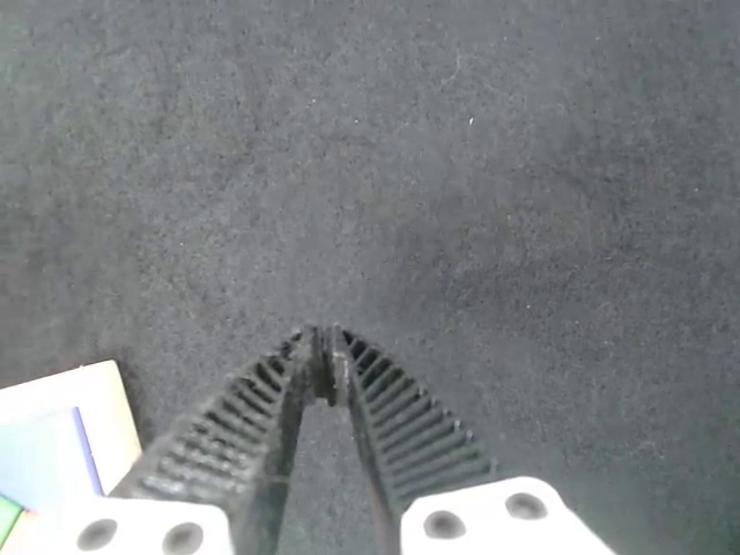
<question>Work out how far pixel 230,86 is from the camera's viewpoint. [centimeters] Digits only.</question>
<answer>16.1</answer>
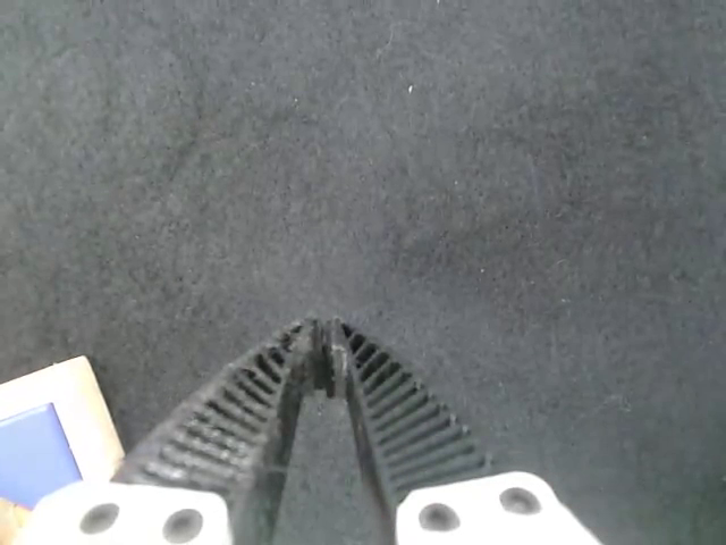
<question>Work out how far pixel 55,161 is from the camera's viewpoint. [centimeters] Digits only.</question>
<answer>16.3</answer>
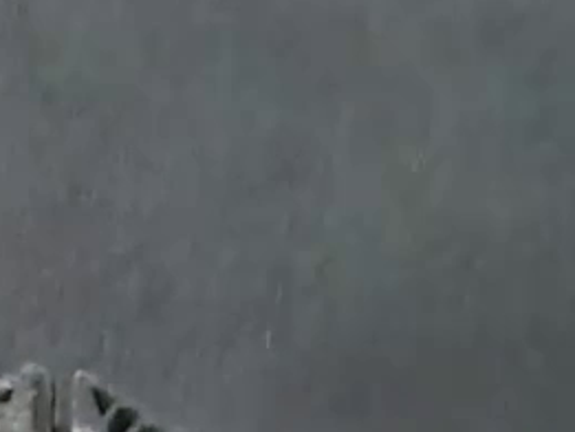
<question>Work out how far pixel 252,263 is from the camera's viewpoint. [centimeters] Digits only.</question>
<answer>23.4</answer>
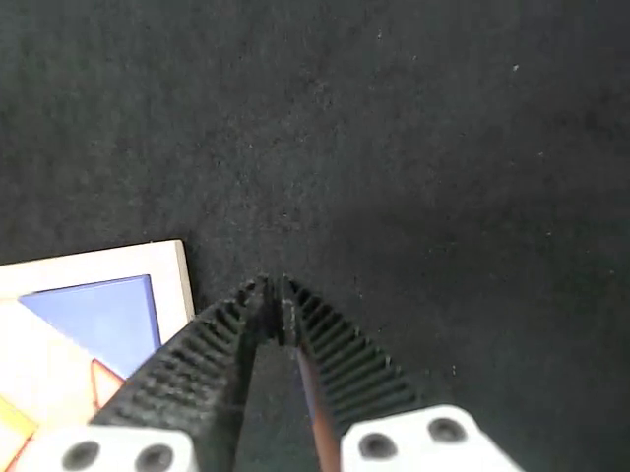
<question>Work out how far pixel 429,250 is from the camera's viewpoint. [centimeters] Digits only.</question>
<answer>15.5</answer>
